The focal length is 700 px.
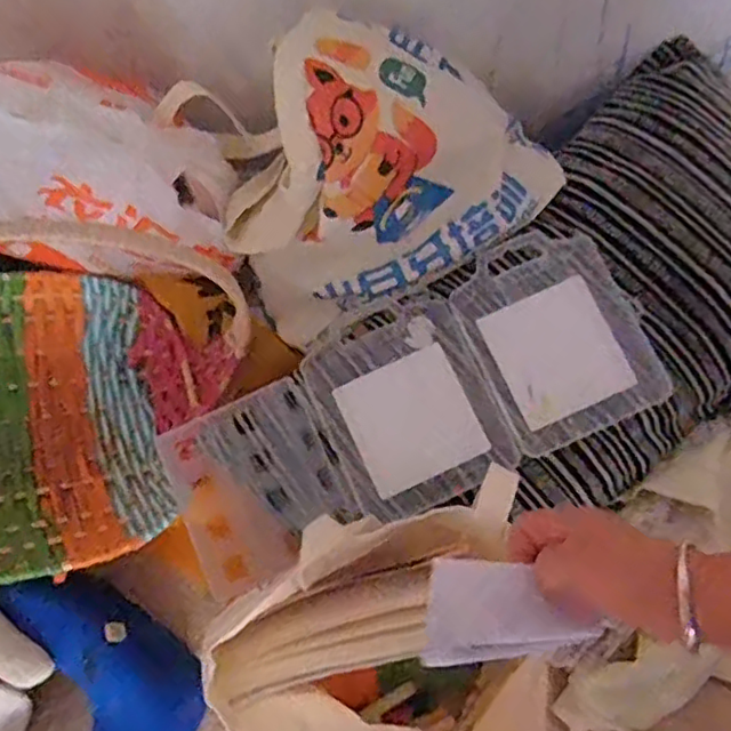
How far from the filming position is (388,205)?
625 mm

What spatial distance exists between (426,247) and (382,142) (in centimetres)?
12.0

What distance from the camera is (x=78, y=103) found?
0.529 m

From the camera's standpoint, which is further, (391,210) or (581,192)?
(581,192)

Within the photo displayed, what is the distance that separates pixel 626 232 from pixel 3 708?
732 mm

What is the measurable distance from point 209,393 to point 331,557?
247mm

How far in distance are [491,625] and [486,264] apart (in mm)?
377

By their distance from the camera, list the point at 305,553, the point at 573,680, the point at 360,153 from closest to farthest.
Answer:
the point at 305,553
the point at 360,153
the point at 573,680

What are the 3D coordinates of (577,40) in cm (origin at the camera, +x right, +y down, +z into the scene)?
(22.8, -35.0, 76.0)

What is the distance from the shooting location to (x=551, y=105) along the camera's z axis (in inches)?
32.01

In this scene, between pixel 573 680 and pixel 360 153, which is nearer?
pixel 360 153

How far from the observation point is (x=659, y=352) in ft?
2.208

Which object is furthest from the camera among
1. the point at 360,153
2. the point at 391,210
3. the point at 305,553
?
the point at 391,210

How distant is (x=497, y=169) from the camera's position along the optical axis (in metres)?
0.672

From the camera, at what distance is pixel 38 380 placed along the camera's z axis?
0.754 m

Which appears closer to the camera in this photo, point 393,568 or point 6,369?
point 393,568

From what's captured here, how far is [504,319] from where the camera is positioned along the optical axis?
68.5 centimetres

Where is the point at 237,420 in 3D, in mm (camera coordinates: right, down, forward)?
(-123, 53, 672)

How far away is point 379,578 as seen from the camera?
20.90 inches

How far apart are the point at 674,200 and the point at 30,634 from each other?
745 millimetres

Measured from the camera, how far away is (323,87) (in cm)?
54.9

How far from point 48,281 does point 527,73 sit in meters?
0.579

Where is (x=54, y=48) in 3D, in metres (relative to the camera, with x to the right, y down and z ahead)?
(-0.327, -0.333, 0.728)
